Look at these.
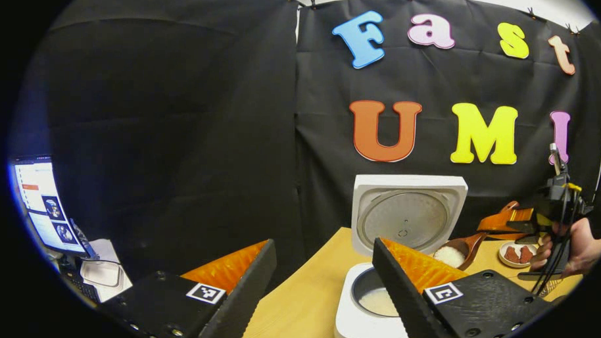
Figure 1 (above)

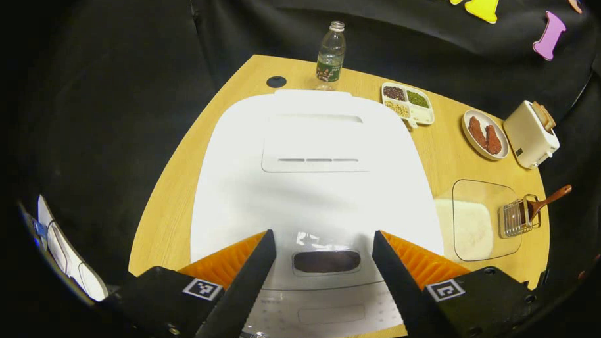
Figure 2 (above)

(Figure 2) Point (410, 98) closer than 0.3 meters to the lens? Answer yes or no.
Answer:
no
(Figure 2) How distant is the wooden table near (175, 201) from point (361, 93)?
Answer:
The estimated distance from the wooden table near (175, 201) to point (361, 93) is 0.504 meters.
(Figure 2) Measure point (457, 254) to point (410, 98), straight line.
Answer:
The estimated distance from point (410, 98) to point (457, 254) is 0.448 meters.
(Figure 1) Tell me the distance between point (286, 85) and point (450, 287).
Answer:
Measured point to point, point (286, 85) and point (450, 287) are 0.977 meters apart.
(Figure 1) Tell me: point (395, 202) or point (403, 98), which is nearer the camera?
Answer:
Measured from the camera, the closer of point (395, 202) and point (403, 98) is point (395, 202).
